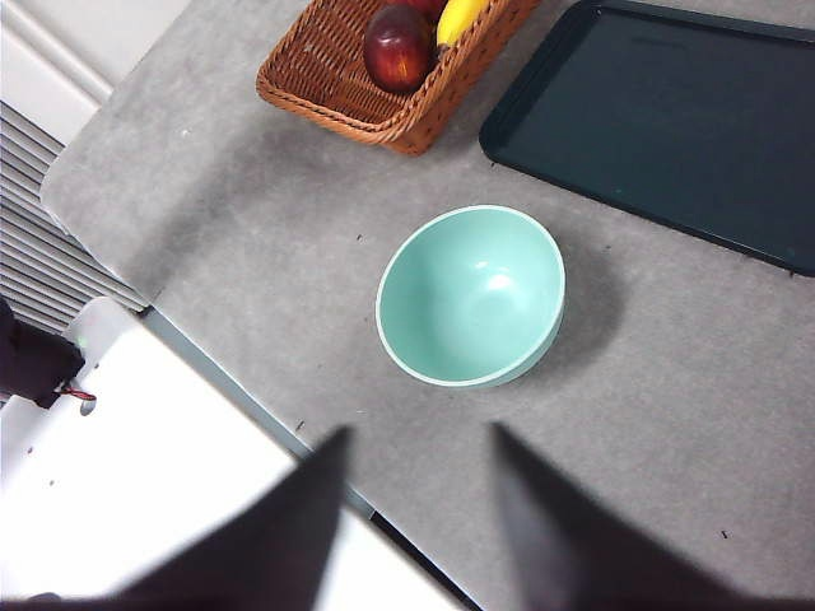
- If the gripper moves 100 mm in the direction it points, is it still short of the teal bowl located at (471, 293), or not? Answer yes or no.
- yes
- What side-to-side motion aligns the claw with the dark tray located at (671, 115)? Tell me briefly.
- My estimate is 174 mm right.
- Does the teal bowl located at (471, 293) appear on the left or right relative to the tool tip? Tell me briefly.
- The answer is right.
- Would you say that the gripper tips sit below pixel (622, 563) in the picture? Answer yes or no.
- No.
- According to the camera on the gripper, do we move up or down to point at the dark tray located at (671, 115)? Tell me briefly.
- Up from the camera's view.
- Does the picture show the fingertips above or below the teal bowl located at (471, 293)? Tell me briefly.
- The fingertips appear below the teal bowl located at (471, 293) in the picture.
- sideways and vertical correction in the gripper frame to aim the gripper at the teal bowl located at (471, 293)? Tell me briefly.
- Move 37 mm right and 64 mm down.
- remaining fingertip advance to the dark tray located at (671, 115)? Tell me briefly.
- The dark tray located at (671, 115) is 312 mm ahead.
